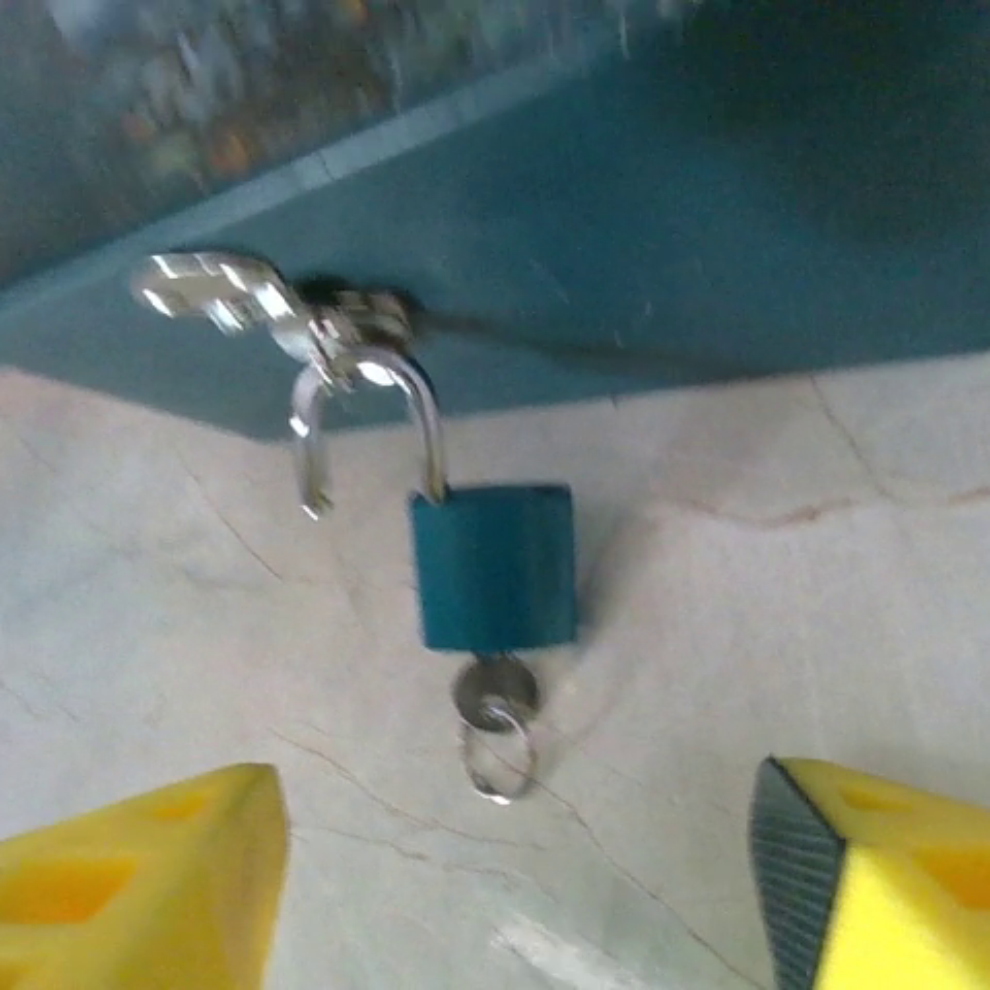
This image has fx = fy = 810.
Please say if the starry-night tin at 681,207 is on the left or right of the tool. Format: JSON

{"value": "right"}

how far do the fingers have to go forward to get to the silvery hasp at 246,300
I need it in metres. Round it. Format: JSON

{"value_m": 0.03}

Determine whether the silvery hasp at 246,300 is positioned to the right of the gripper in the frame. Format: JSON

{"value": false}

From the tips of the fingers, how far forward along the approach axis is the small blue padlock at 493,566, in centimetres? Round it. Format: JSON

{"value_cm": 3}

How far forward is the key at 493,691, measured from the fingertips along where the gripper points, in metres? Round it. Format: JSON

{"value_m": 0.04}

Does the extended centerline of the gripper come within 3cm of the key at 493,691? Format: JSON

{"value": true}

